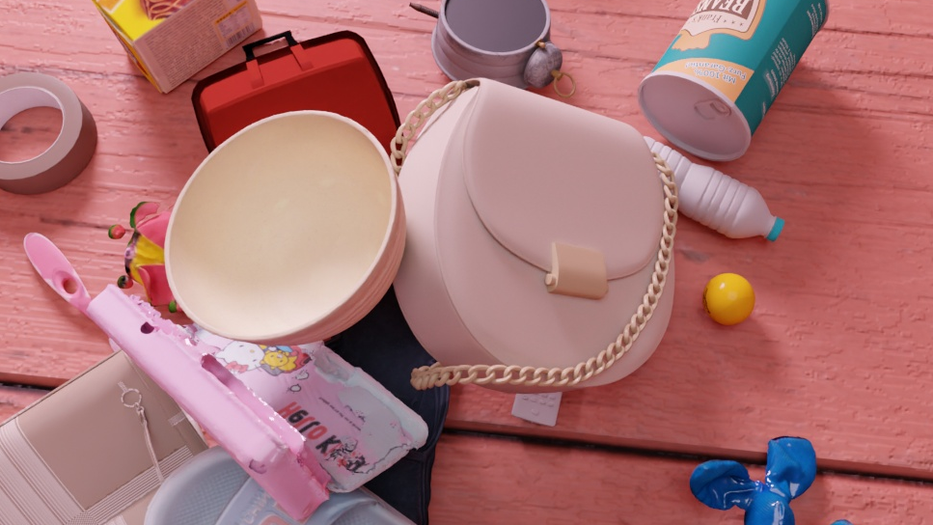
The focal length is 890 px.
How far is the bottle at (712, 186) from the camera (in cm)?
71.3
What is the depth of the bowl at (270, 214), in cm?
55.4
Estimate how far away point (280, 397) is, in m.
0.503
